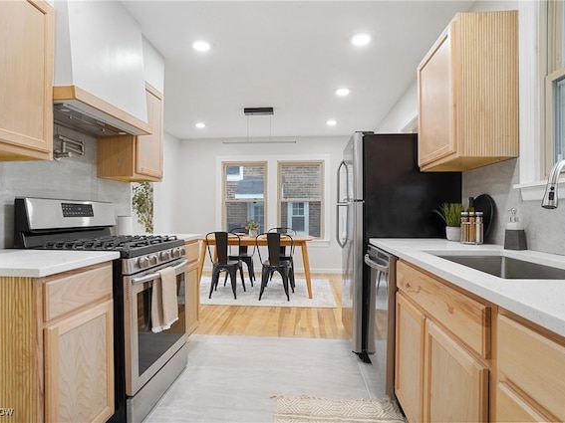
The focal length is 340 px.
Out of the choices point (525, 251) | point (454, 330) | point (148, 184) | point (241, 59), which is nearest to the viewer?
point (454, 330)

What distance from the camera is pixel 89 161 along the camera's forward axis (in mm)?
2507

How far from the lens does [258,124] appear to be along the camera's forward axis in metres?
5.51

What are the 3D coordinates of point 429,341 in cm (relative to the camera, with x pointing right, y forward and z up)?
(60, 138, -53)

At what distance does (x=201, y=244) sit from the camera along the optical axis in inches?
211

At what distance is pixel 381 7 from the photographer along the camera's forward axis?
7.72 feet

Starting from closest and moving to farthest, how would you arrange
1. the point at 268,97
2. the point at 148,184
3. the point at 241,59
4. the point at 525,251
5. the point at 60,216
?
1. the point at 525,251
2. the point at 60,216
3. the point at 241,59
4. the point at 268,97
5. the point at 148,184

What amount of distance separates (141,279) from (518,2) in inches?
98.6

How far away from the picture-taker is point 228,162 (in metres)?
6.49

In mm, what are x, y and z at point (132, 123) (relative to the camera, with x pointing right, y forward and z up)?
(-995, 2226, 580)

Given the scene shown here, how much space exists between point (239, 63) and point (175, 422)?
2.91 meters

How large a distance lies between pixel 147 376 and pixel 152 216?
3667mm

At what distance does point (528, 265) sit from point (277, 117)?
4064 millimetres

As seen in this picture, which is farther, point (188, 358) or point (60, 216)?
point (188, 358)

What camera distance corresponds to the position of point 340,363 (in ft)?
8.41

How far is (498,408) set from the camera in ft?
2.91

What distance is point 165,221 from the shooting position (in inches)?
232

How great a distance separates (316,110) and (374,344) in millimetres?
3340

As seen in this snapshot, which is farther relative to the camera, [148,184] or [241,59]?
[148,184]

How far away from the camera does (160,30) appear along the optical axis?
2608 millimetres

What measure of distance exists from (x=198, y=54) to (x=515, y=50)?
2.38 m

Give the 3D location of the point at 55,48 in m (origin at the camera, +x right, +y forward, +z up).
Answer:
(-1.18, 1.74, 0.85)

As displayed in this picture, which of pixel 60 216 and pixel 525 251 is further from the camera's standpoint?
pixel 60 216
